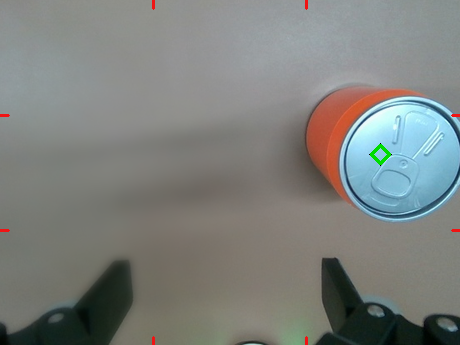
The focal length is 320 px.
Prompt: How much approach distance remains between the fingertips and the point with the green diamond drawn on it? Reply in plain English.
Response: 254 mm more.

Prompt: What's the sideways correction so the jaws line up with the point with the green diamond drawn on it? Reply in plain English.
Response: That's 183 mm to the right.

